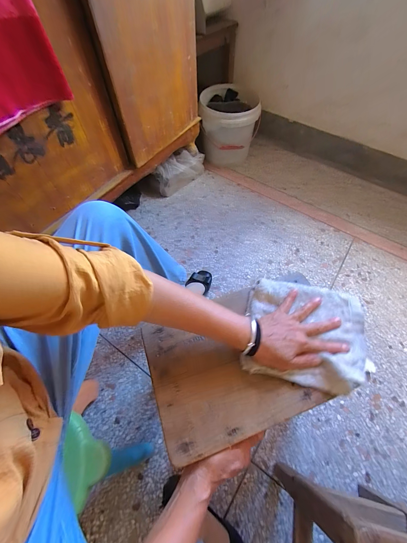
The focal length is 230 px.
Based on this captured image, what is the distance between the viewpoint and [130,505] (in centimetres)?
52.7

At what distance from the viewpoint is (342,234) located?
37.40 inches

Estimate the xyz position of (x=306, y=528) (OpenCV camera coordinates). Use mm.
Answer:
(176, 437, 390)

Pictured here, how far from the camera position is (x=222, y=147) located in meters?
1.09

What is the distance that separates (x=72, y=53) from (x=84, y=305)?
0.58 m

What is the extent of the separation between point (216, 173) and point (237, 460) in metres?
1.12

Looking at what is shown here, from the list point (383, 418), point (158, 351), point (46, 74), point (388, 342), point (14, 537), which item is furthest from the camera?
point (388, 342)

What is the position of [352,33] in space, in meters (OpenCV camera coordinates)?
(0.551, -0.877, 0.844)

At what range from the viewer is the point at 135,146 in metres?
0.72

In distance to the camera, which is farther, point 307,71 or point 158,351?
point 307,71

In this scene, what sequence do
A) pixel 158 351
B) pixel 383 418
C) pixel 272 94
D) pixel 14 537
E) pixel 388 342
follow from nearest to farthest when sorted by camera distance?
1. pixel 14 537
2. pixel 158 351
3. pixel 383 418
4. pixel 388 342
5. pixel 272 94

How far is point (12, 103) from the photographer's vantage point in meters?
0.45

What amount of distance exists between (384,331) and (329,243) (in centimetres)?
36.3

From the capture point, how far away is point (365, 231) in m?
0.96

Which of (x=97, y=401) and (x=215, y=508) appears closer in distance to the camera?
(x=215, y=508)

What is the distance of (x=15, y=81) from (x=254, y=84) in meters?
1.01

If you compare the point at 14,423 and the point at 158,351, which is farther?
the point at 158,351

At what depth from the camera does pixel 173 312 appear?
11.58 inches

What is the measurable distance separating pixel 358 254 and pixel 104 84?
3.247 feet

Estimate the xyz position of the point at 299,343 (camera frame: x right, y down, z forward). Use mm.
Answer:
(141, 104, 335)

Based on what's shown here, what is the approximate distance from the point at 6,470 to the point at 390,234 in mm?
1264

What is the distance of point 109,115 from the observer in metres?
0.63

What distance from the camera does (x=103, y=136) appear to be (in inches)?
25.66
